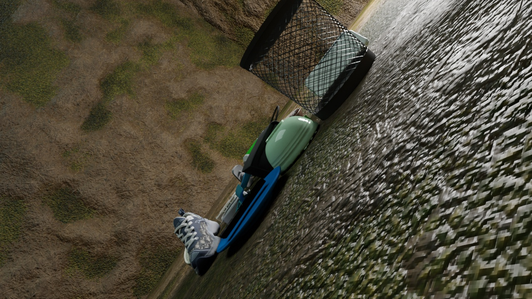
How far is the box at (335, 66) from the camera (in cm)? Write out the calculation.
Edge pixels: (359, 34), (310, 91)
True size: about 22.2 cm
Apparent size = sqrt((359 - 310)^2 + (91 - 34)^2) = 75 px
Focal length: about 380 px
Depth = focal length * true size / apparent size = 380 * 22.2 / 75 = 112.5 cm
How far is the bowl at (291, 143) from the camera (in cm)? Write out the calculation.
Edge pixels: (310, 119), (272, 167)
True size: about 14.5 cm
Apparent size = sqrt((310 - 272)^2 + (167 - 119)^2) = 61 px
Depth = focal length * true size / apparent size = 380 * 14.5 / 61 = 90.3 cm
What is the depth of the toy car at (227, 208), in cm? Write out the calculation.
Edge pixels: (238, 197), (220, 221)
True size: about 10.0 cm
Apparent size = sqrt((238 - 220)^2 + (221 - 197)^2) = 30 px
Depth = focal length * true size / apparent size = 380 * 10.0 / 30 = 126.7 cm
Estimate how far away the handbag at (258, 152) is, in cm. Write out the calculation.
Edge pixels: (278, 106), (243, 172)
True size: about 20.5 cm
Apparent size = sqrt((278 - 243)^2 + (172 - 106)^2) = 75 px
Depth = focal length * true size / apparent size = 380 * 20.5 / 75 = 103.9 cm
